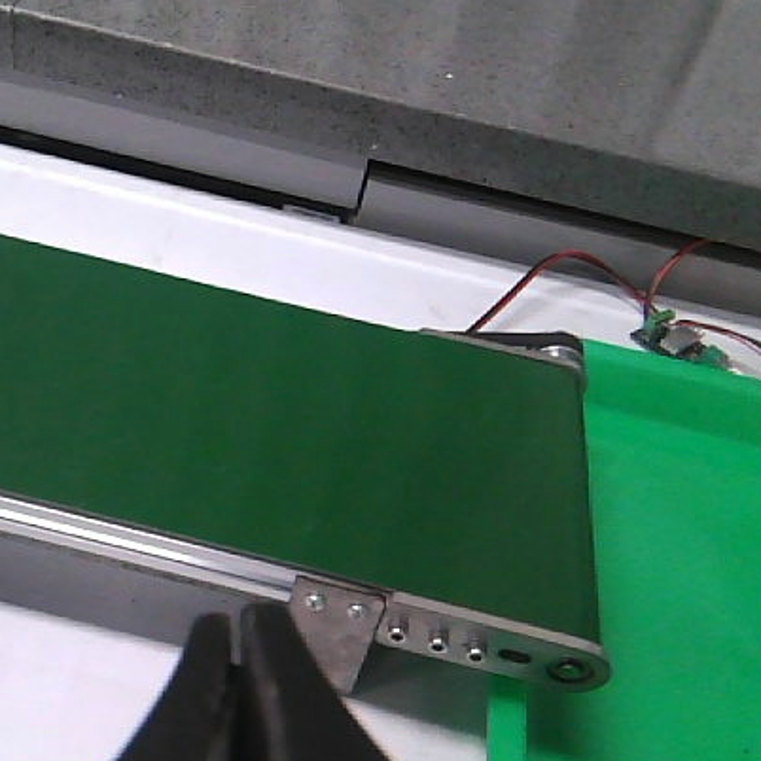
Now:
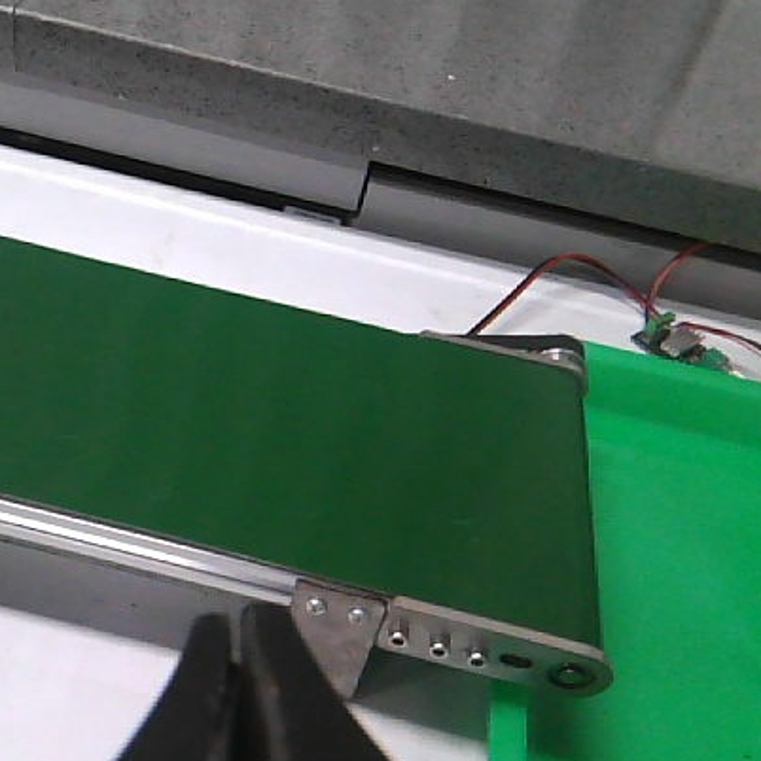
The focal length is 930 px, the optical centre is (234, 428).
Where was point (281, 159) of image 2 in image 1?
[280, 158]
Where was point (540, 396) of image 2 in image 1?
[539, 393]
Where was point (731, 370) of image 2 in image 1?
[730, 367]
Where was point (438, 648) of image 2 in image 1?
[437, 643]
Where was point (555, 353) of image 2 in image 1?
[554, 350]
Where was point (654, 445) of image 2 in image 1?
[652, 442]
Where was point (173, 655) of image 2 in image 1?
[173, 652]
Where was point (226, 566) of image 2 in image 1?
[226, 563]
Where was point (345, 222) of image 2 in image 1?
[344, 220]
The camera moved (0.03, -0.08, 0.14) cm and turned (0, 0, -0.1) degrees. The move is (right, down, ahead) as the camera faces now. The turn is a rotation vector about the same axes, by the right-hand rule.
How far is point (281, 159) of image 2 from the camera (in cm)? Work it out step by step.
In image 1: (280, 158)
Lens distortion: small
With the camera's turn undone = (280, 158) rotated by (0, 0, 0.1) degrees = (280, 158)
Shift in x = 280 − 281 = -1 px, too small to triangulate
Depth ≈ 58.8 cm
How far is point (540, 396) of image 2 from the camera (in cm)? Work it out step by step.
In image 1: (539, 393)
Lens distortion: small
With the camera's turn undone = (539, 393) rotated by (0, 0, 0.1) degrees = (539, 394)
Shift in y = 394 − 396 = -2 px, too small to triangulate
Depth ≈ 41.2 cm
